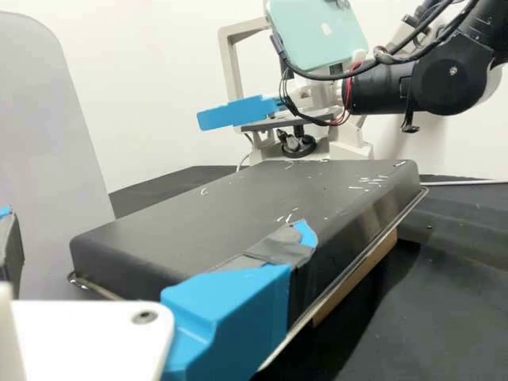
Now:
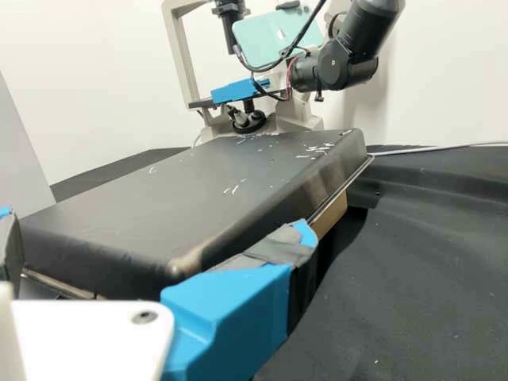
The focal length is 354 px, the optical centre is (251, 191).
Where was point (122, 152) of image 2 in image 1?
[170, 168]
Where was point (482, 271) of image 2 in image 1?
out of view
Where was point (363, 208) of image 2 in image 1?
[414, 242]
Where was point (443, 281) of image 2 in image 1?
[503, 328]
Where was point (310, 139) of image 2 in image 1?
[362, 168]
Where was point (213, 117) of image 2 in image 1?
[262, 141]
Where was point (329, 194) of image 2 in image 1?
[382, 227]
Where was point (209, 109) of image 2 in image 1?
[259, 133]
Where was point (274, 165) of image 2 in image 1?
[326, 195]
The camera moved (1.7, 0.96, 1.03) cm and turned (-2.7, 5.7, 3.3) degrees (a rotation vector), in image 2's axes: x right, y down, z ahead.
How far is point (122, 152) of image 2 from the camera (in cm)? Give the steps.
Match in image 1: (170, 168)
Lens distortion: small
Without the rotation = (170, 168) rotated by (2.7, -5.7, -3.3) degrees = (130, 156)
Disparity in x = 130 - 122 = 8 px, too small to triangulate
Estimated depth ~ 116.3 cm
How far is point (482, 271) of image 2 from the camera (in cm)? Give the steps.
Match in image 1: out of view, so can't triangulate
Estimated depth ~ 31.2 cm
